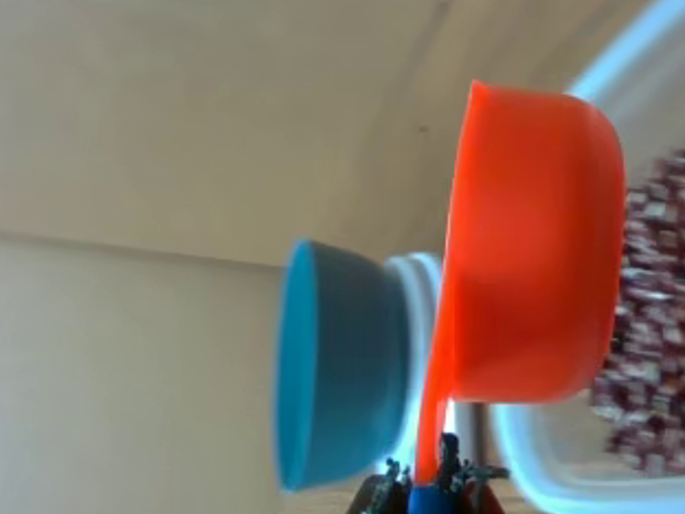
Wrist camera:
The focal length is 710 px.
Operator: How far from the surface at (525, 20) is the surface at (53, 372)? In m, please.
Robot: Approx. 0.966 m
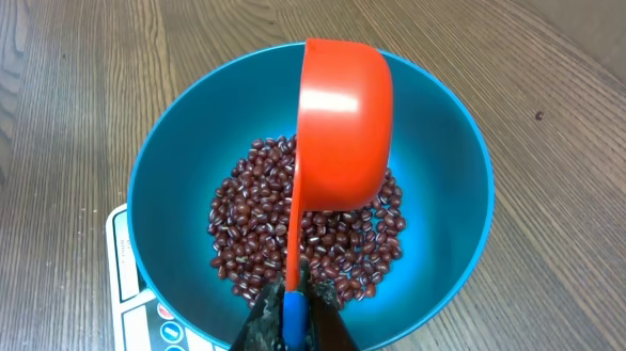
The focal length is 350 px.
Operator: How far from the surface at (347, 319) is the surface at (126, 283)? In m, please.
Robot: Approx. 0.150 m
